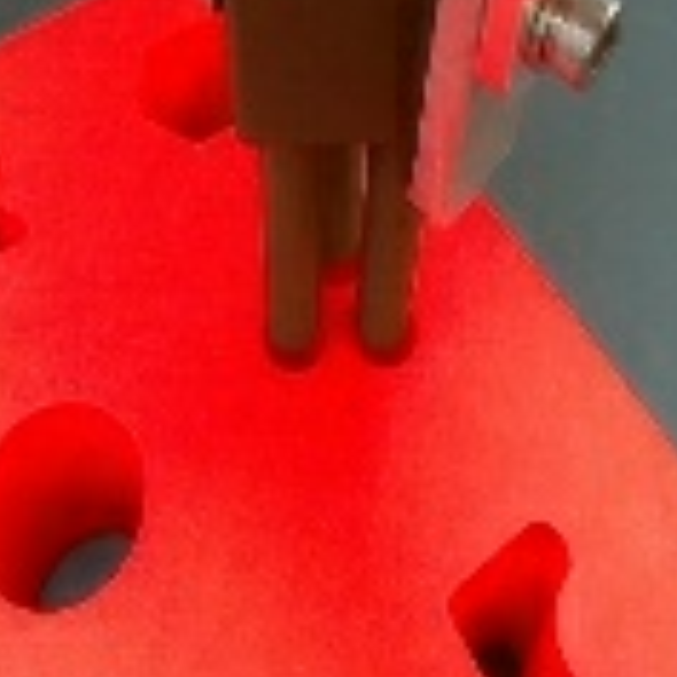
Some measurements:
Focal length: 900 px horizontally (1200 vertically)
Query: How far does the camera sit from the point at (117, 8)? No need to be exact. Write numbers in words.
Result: Twenty-five centimetres
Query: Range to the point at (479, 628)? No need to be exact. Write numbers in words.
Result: Twenty centimetres
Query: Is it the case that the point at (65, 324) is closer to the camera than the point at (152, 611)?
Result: Nope
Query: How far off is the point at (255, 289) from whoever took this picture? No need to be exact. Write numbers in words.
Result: Twenty-one centimetres
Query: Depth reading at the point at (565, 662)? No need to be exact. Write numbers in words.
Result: Seventeen centimetres
